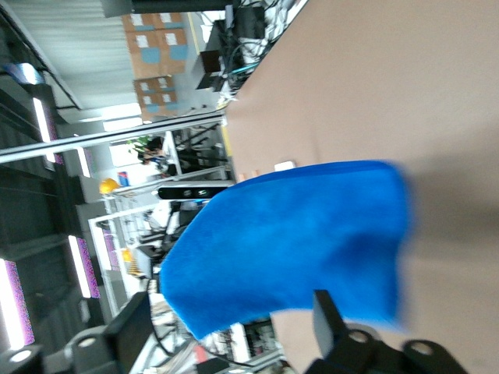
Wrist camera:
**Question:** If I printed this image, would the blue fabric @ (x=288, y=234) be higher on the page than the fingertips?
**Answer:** Yes.

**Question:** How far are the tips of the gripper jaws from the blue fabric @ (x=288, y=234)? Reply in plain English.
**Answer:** The Euclidean distance from the gripper fingertips to the blue fabric @ (x=288, y=234) is 8.3 cm.

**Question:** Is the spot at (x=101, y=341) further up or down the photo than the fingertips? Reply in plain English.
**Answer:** In the photo, the spot at (x=101, y=341) appears further down.

